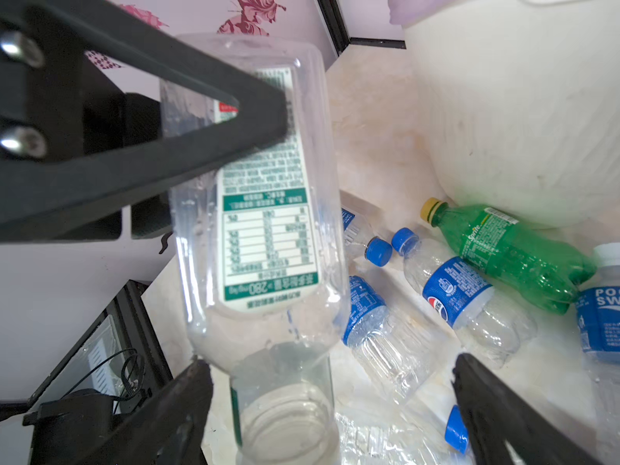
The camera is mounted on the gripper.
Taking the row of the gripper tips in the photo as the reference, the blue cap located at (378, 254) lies above it.
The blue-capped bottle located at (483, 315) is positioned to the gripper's right.
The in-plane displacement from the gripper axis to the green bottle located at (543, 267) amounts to 19.0 centimetres right and 5.1 centimetres down.
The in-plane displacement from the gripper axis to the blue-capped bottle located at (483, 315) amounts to 13.7 centimetres right and 8.7 centimetres down.
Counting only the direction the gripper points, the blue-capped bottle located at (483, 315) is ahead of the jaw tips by 10.9 centimetres.
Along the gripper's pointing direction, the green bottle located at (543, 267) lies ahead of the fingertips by 12.6 centimetres.
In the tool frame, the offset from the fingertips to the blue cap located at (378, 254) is 5.9 centimetres right, 8.9 centimetres down and 20.5 centimetres forward.
